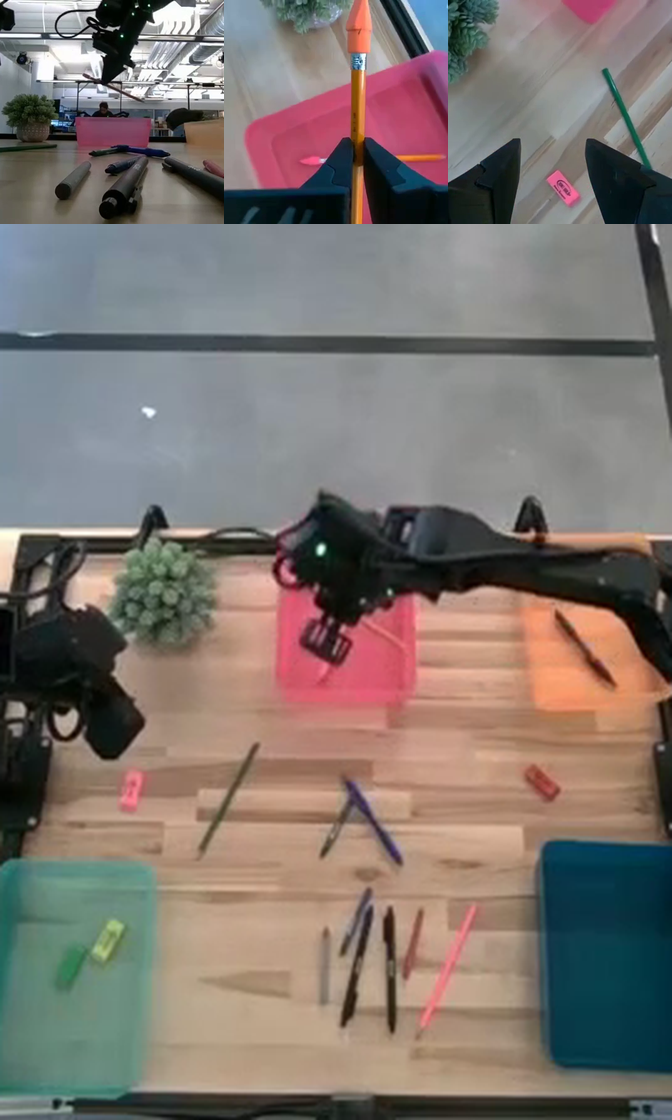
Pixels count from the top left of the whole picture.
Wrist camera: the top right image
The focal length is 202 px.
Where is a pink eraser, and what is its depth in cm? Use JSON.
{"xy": [562, 188], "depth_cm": 26.7}
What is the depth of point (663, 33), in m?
0.303
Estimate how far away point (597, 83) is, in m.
0.289
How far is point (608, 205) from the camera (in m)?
0.082
